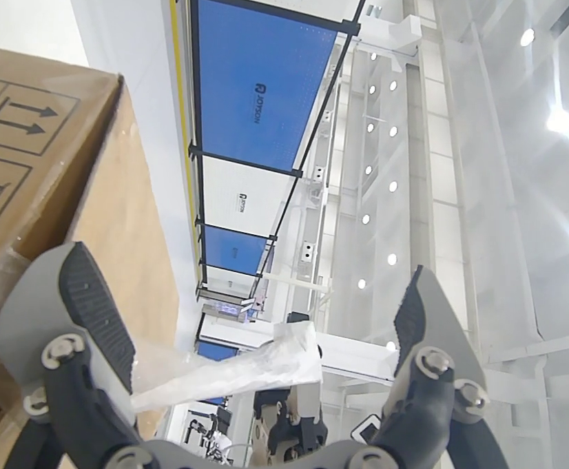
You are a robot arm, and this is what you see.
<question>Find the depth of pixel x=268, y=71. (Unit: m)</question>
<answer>2.457m.</answer>
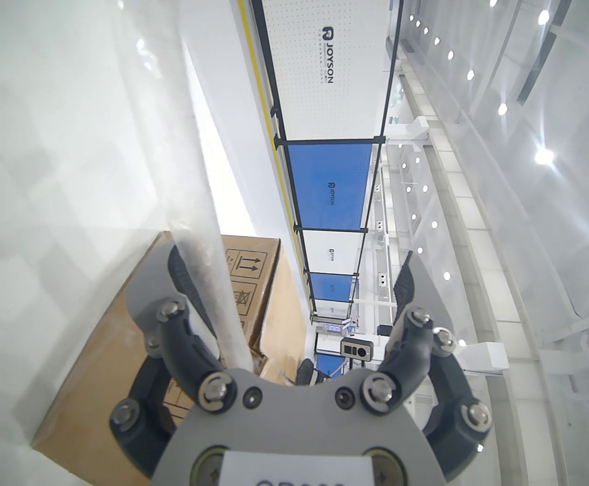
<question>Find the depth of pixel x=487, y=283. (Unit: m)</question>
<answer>6.481m.</answer>
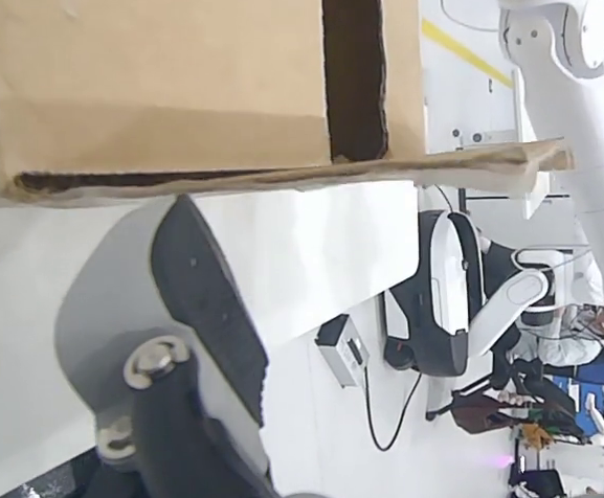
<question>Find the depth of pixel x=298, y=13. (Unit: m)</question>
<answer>0.216m.</answer>
